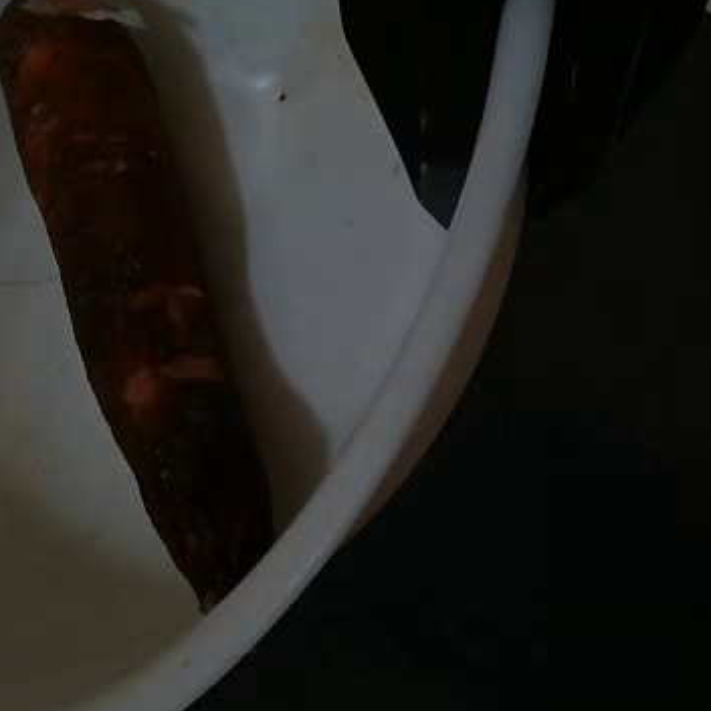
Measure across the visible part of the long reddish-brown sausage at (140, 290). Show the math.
True size: about 2.1 cm
Edge pixels: (70, 311), (204, 272)
Size in the image = sqrt((204 - 70)^2 + (311 - 272)^2) = 140 px
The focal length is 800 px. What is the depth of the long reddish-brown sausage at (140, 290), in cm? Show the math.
Depth = focal length * true size / size in the image = 800 * 2.1 / 140 = 12.0 cm
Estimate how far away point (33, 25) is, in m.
0.14
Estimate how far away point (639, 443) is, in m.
0.40
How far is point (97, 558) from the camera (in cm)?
13.5
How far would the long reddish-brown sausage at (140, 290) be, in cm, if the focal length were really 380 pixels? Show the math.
Depth = focal length * true size / size in the image = 380 * 2.1 / 140 = 5.7 cm
